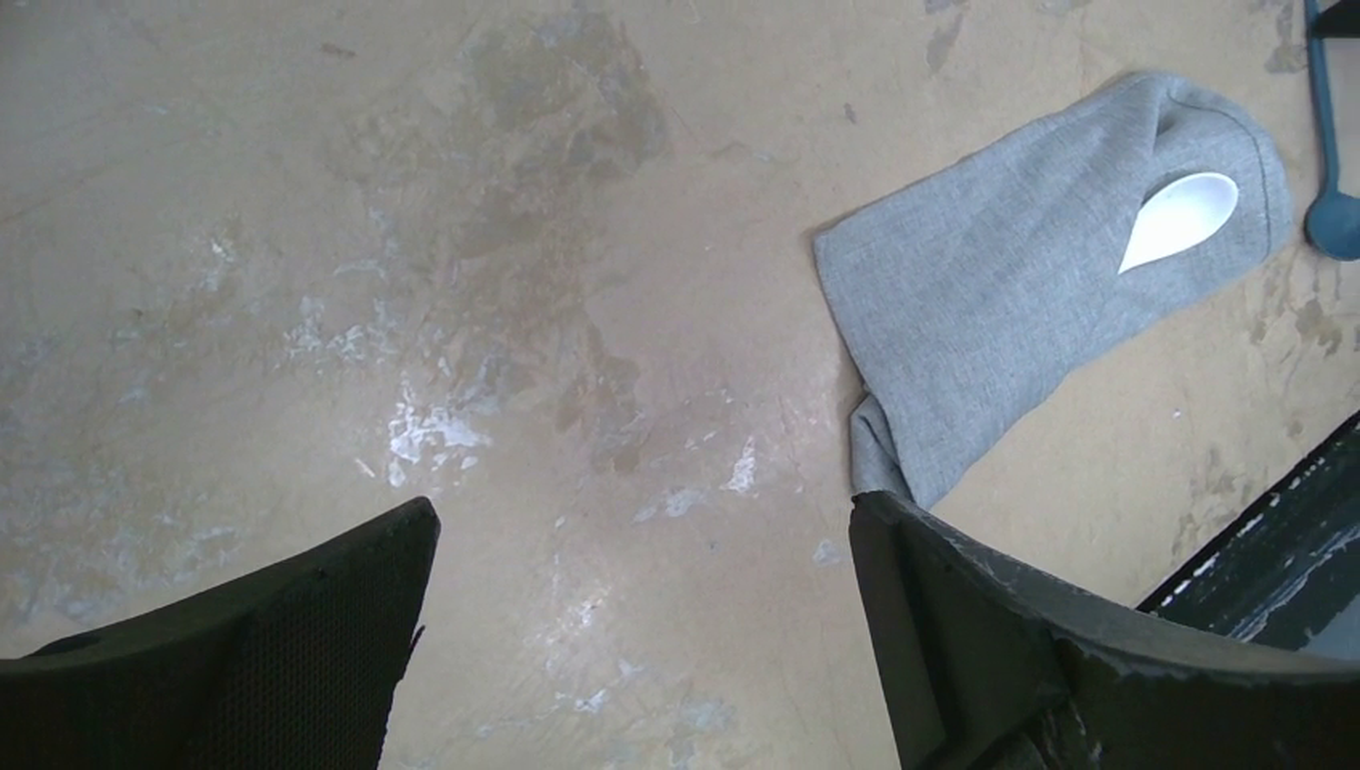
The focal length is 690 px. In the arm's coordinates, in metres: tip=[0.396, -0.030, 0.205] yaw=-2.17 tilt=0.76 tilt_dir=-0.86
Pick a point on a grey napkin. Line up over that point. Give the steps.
Grey napkin: at (979, 292)
Spot straight below the gripper: (578, 402)
Offset right in the image: about 0.207 m
Offset up in the image: about 0.054 m
Image right, in the arm's axes = (cos(yaw), sin(yaw)) = (cos(-2.17), sin(-2.17)) = (-0.564, -0.826)
Image up, in the arm's axes = (-sin(yaw), cos(yaw)) = (0.826, -0.564)
Move = offset right * image right + offset up * image up = 0.207 * (-0.564, -0.826) + 0.054 * (0.826, -0.564) = (-0.072, -0.201) m
Target = tip + move = (0.396, -0.030) + (-0.072, -0.201) = (0.324, -0.231) m
Length of the move = sqrt((-0.072)^2 + (-0.201)^2) = 0.214 m
Lined up before the move (within 0.02 m)? 0.214 >= 0.02, so no
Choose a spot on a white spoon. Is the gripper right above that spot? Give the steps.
White spoon: at (1187, 209)
Spot straight below the gripper: (578, 402)
Offset right in the image: about 0.324 m
Offset up in the image: about 0.100 m
Image right, in the arm's axes = (cos(yaw), sin(yaw)) = (cos(-2.17), sin(-2.17)) = (-0.564, -0.826)
Image up, in the arm's axes = (-sin(yaw), cos(yaw)) = (0.826, -0.564)
Move = offset right * image right + offset up * image up = 0.324 * (-0.564, -0.826) + 0.100 * (0.826, -0.564) = (-0.100, -0.324) m
Target = tip + move = (0.396, -0.030) + (-0.100, -0.324) = (0.296, -0.354) m
Length of the move = sqrt((-0.100)^2 + (-0.324)^2) = 0.339 m
Lined up (within 0.02 m)? 0.339 >= 0.02, so no
